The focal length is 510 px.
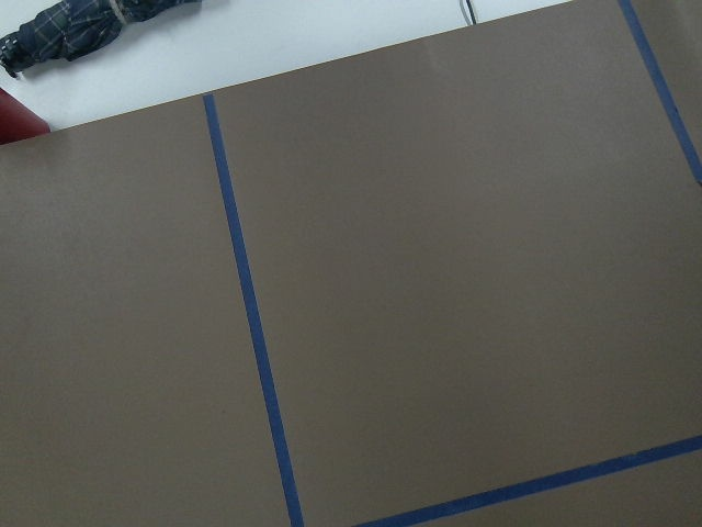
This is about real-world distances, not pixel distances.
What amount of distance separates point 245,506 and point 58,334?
21.5cm

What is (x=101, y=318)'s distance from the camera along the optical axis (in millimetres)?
436

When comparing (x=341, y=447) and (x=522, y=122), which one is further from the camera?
(x=522, y=122)

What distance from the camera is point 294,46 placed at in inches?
23.32

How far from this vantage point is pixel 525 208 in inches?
17.32

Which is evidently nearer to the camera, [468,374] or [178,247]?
[468,374]

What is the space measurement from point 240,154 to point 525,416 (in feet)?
1.082

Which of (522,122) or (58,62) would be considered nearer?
(522,122)

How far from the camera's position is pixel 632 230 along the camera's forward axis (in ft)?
1.418

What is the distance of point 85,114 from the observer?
1.915ft

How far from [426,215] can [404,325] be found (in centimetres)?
9.7

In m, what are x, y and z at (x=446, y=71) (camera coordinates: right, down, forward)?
(0.088, -0.179, 0.468)

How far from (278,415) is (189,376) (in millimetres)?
81

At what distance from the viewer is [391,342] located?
42.2cm

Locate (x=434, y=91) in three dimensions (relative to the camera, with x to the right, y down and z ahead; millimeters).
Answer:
(76, -159, 465)

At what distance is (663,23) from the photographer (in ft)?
1.543

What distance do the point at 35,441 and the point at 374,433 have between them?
278mm

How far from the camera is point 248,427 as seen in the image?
0.412m

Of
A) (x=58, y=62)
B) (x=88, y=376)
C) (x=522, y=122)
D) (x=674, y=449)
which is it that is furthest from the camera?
(x=58, y=62)

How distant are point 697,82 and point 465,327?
308 mm

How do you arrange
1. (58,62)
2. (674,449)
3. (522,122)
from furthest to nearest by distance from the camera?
(58,62) > (522,122) > (674,449)

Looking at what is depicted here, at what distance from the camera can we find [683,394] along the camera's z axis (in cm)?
40.2

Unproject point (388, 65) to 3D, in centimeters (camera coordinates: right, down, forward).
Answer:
(3.5, -18.6, 47.2)
